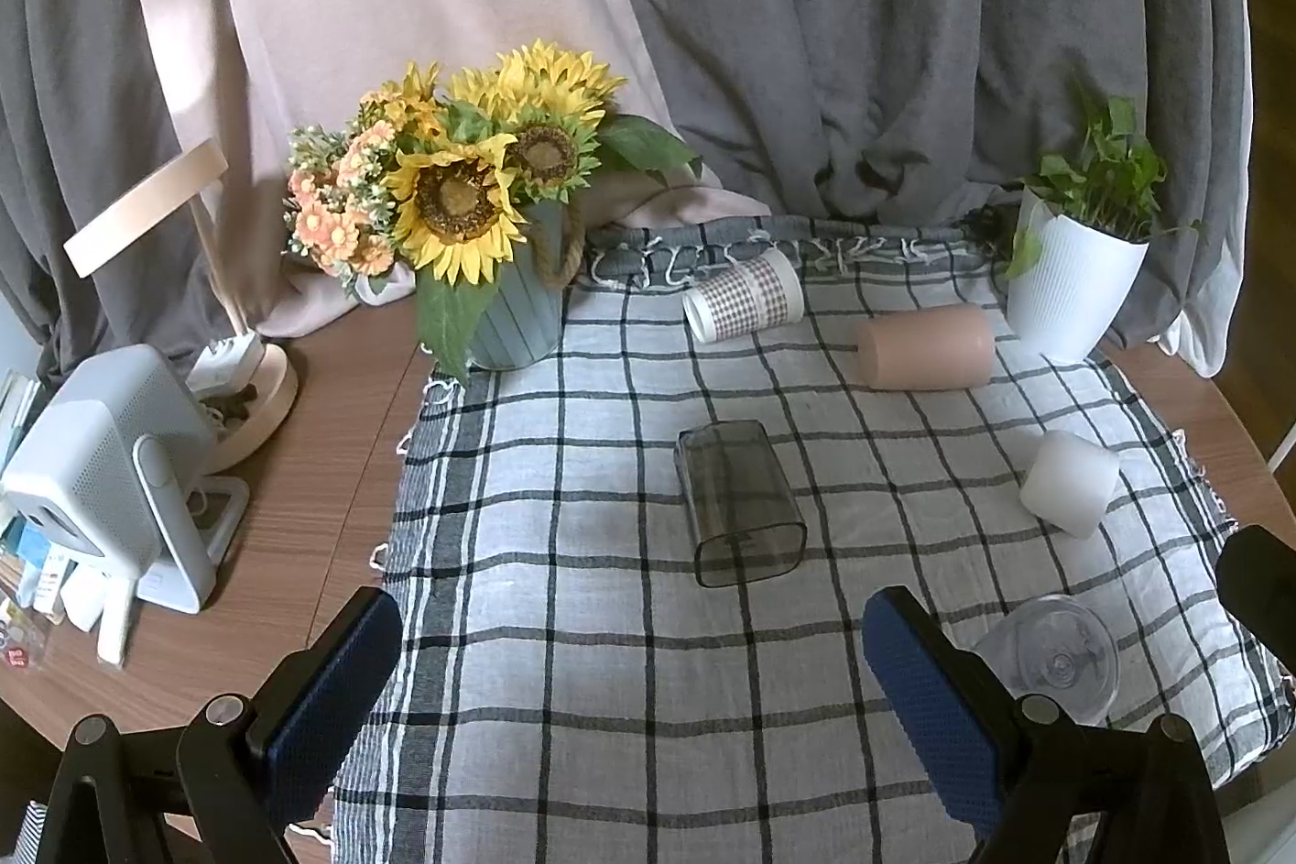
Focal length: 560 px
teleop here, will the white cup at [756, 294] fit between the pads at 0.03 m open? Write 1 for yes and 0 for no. 0
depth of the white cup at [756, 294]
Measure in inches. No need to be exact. 18 in
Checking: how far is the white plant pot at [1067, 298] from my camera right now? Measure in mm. 396 mm
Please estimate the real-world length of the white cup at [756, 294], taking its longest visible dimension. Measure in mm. 106 mm
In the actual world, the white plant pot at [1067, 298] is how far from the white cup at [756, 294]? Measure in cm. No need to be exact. 30 cm
